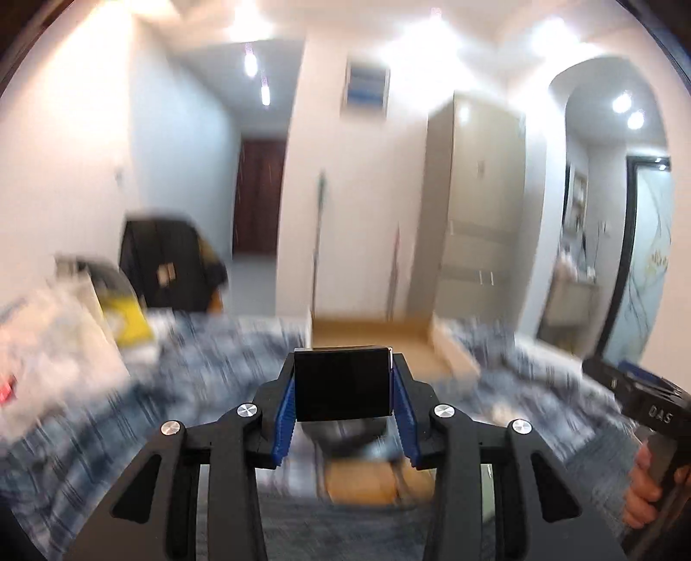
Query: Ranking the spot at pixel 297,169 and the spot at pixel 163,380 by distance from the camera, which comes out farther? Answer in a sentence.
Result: The spot at pixel 297,169 is more distant.
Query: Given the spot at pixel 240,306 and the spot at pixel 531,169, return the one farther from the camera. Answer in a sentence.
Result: The spot at pixel 240,306 is the more distant one.
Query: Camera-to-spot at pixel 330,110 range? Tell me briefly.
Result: Estimated at 1.50 m.
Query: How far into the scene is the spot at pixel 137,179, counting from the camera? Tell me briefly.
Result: Around 1.50 m.
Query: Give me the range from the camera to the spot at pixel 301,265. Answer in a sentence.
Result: The spot at pixel 301,265 sits about 1.79 m away.
